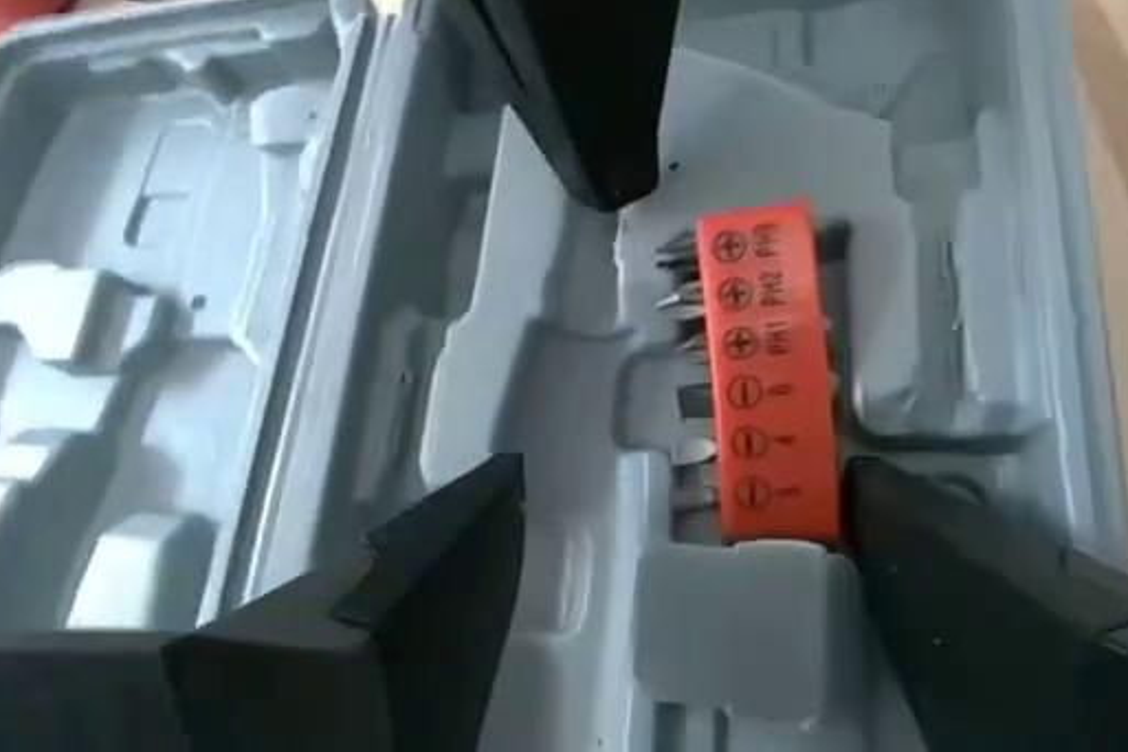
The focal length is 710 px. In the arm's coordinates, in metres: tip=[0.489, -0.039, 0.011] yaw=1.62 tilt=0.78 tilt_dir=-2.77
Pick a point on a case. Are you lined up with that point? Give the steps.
Case: pixel (174, 357)
Where the gripper would land if it went straight down: (692, 491)
Offset right in the picture ≈ -0.121 m
Offset up in the picture ≈ 0.039 m
Picture right, in the arm's axes = (cos(yaw), sin(yaw)) = (cos(1.62), sin(1.62)) = (-0.049, 0.999)
Picture up, in the arm's axes = (-sin(yaw), cos(yaw)) = (-0.999, -0.049)
Move = offset right × picture right + offset up × picture up = -0.121 × (-0.049, 0.999) + 0.039 × (-0.999, -0.049) = (-0.033, -0.123) m
Goal = tip + move = (0.489, -0.039) + (-0.033, -0.123) = (0.456, -0.162) m
Distance to move = √((-0.033)² + (-0.123)²) = 0.127 m
Lined up (within 0.02 m)? 0.127 ≥ 0.02, so no
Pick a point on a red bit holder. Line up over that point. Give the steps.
Red bit holder: pixel (766, 368)
Where the gripper would land if it went straight down: (692, 491)
Offset right in the picture ≈ 0.015 m
Offset up in the picture ≈ 0.015 m
Picture right, in the arm's axes = (cos(yaw), sin(yaw)) = (cos(1.62), sin(1.62)) = (-0.049, 0.999)
Picture up, in the arm's axes = (-sin(yaw), cos(yaw)) = (-0.999, -0.049)
Move = offset right × picture right + offset up × picture up = 0.015 × (-0.049, 0.999) + 0.015 × (-0.999, -0.049) = (-0.016, 0.014) m
Goal = tip + move = (0.489, -0.039) + (-0.016, 0.014) = (0.473, -0.025) m
Distance to move = √((-0.016)² + 0.014²) = 0.021 m
Lined up before the move (within 0.02 m)? 0.021 ≥ 0.02, so no
